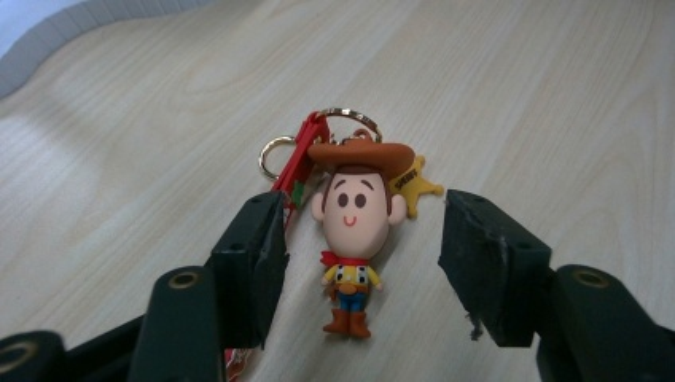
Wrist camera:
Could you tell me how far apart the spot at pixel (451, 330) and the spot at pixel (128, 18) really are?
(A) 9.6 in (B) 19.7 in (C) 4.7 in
A
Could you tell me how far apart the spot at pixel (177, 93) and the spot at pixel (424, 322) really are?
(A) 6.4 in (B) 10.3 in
A
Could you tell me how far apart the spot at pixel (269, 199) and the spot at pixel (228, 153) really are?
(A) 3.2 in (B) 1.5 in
A
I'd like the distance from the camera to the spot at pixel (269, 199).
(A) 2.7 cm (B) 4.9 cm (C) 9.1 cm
C
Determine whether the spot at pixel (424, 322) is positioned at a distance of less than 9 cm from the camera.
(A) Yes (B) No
B
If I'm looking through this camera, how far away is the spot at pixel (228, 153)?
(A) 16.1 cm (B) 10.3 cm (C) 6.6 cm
A
